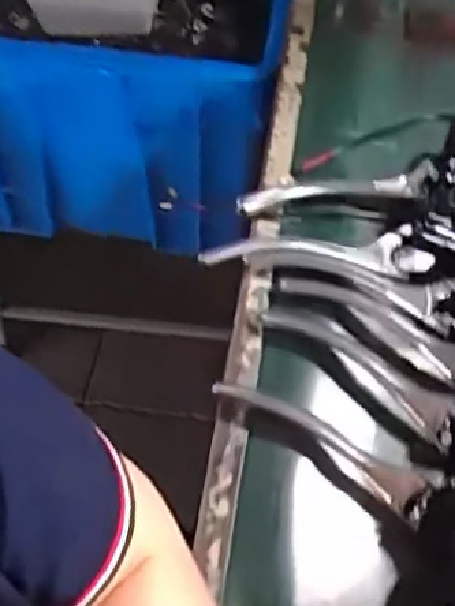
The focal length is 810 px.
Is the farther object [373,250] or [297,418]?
[373,250]

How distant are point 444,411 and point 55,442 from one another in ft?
0.84

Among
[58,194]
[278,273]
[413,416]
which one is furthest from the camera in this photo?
[58,194]

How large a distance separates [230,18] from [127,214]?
28.8 cm

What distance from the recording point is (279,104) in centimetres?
65.1

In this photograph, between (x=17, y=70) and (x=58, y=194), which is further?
(x=58, y=194)

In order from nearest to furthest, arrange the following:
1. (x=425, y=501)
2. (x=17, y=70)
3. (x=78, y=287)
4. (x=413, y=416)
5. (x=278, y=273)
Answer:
(x=425, y=501) < (x=413, y=416) < (x=278, y=273) < (x=17, y=70) < (x=78, y=287)

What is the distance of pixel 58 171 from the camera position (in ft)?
2.86

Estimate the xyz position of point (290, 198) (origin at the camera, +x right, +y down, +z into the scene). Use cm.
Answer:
(4.4, -7.4, 57.3)

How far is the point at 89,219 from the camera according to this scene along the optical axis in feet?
3.09

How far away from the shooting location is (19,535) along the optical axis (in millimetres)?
285

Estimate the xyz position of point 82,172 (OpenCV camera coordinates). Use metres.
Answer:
(-0.155, -0.140, 0.859)

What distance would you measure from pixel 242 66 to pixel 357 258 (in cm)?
26.1

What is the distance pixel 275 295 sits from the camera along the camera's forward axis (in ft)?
1.79

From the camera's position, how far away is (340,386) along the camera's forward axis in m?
0.51

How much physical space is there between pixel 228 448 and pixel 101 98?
0.40 metres

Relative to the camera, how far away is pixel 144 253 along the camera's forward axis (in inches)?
47.36

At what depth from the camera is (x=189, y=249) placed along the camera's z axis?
913mm

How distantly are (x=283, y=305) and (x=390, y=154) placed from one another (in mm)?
166

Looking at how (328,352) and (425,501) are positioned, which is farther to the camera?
(328,352)

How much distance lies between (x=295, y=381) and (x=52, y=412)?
228 millimetres

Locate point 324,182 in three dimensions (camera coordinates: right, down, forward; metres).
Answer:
(0.069, -0.086, 0.575)

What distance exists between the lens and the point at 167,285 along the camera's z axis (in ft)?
4.01
